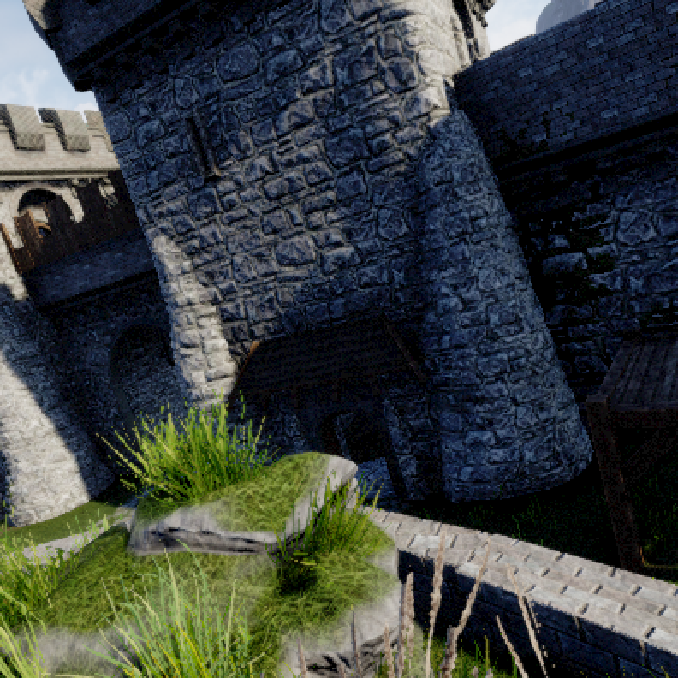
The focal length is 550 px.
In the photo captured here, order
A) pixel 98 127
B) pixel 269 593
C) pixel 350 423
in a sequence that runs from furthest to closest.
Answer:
1. pixel 98 127
2. pixel 350 423
3. pixel 269 593

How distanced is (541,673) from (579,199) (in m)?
12.0

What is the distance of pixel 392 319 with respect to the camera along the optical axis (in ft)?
46.7

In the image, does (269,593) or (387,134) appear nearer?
(269,593)

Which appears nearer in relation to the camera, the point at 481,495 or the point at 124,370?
the point at 481,495

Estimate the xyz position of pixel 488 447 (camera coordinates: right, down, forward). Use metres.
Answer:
(3.61, 2.61, 13.08)

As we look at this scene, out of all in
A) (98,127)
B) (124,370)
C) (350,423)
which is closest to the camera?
(350,423)

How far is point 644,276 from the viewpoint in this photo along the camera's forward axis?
506 inches

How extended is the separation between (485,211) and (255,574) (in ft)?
34.3

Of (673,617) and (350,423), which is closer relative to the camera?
(673,617)

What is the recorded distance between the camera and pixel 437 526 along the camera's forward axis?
4632 millimetres

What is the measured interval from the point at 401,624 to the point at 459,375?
37.9 feet

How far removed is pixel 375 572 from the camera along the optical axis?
4.04m

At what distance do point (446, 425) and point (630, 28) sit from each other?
964 cm

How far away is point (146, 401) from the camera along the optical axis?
2557 cm

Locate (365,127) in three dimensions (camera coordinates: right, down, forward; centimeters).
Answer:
(65, -507, 1313)

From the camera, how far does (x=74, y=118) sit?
1049 inches

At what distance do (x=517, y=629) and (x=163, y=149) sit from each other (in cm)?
1545

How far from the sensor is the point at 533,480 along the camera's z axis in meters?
12.8

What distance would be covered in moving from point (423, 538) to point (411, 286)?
9.78 meters

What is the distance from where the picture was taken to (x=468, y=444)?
533 inches

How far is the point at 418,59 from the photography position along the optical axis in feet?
40.1

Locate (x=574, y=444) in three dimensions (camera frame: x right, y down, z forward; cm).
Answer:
(567, 253, 1306)
